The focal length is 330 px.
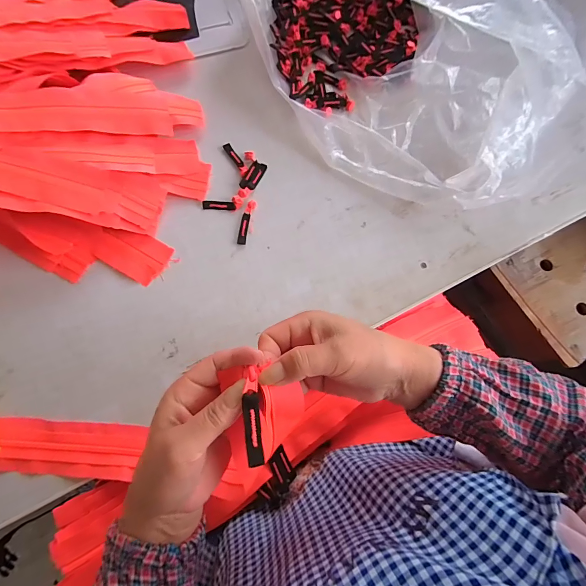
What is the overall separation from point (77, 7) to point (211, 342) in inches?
21.60

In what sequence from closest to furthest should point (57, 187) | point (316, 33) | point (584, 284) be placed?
point (57, 187)
point (316, 33)
point (584, 284)

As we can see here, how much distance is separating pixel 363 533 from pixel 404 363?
0.14m

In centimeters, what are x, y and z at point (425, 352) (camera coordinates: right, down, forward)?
(10.8, 4.9, 27.2)

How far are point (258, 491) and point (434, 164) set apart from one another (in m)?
0.50

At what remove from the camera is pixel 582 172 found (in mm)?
485

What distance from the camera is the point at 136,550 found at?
0.768 ft

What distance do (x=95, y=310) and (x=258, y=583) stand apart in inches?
14.44

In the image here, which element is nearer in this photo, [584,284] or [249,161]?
[249,161]

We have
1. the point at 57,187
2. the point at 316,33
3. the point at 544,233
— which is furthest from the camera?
the point at 316,33

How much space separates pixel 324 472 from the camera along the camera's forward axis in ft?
1.23

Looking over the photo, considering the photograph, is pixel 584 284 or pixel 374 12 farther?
pixel 584 284

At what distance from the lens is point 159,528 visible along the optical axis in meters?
0.24

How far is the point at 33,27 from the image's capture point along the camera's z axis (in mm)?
457

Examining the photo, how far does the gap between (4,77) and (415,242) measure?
58.7cm

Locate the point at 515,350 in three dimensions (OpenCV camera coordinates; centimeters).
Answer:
(49.2, 12.7, 73.5)

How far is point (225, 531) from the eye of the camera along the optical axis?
0.40 meters

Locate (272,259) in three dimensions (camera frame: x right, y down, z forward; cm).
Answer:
(-2.9, -4.7, 46.6)

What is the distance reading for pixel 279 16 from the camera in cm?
53.6

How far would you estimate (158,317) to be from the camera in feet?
1.46

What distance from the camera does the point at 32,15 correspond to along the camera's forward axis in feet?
1.53

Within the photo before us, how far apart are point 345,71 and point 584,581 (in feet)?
2.00

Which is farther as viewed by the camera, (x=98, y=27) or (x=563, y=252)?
(x=563, y=252)
